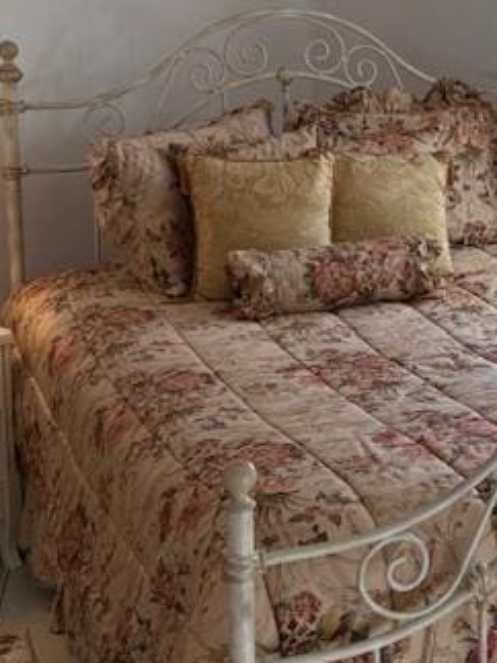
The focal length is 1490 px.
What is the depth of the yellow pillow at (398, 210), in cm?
366.2
